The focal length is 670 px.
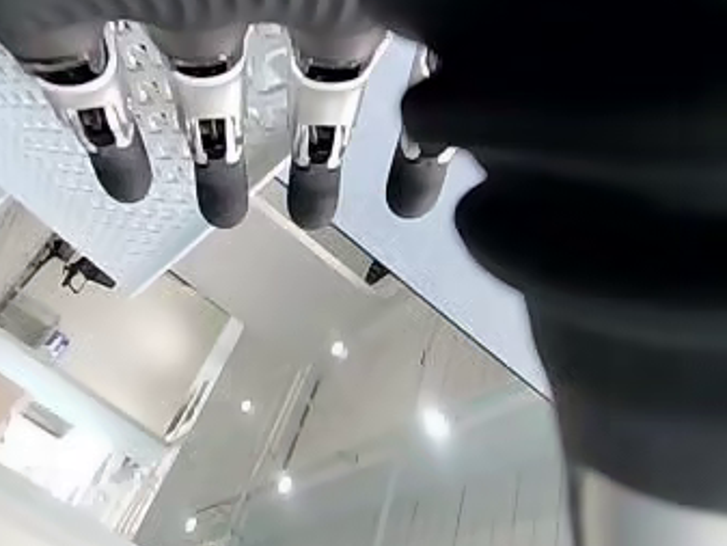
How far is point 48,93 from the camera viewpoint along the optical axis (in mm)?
130

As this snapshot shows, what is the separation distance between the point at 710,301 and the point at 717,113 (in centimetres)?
1.4

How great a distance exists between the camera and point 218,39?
106mm

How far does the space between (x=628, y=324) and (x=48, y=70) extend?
4.04 inches

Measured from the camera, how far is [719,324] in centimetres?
5.4

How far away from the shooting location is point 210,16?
0.276ft

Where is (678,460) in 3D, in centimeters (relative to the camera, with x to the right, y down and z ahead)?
(2.7, 1.6, 6.2)

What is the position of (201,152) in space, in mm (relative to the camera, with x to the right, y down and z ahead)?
(-41, -30, 167)

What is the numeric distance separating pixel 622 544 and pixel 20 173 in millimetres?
482

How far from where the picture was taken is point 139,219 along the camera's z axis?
46.0 centimetres

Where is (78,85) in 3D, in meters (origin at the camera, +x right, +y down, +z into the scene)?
(-0.055, -0.036, 0.126)

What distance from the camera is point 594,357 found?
6.4cm

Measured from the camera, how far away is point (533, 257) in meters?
0.064

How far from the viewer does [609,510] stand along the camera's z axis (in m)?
0.069

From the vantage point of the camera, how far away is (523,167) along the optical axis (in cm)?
6.4
